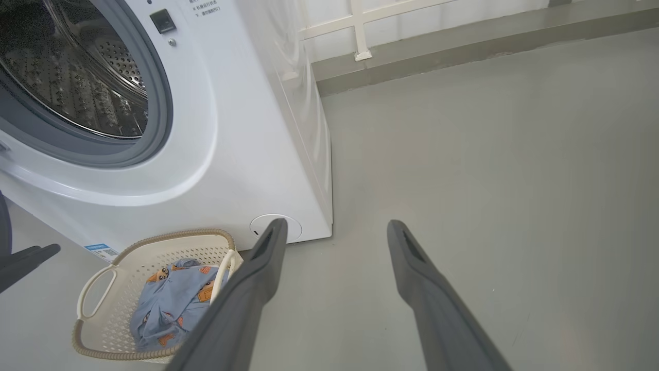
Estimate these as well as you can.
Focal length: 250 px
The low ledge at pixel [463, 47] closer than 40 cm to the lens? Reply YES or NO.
NO
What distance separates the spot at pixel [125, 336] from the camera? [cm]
about 46.8 cm
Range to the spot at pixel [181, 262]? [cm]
about 53.4 cm
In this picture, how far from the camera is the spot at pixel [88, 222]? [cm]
about 49.7 cm
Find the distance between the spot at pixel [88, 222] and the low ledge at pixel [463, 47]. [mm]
about 1258 mm
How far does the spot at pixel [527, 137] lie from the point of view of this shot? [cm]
about 62.3 cm
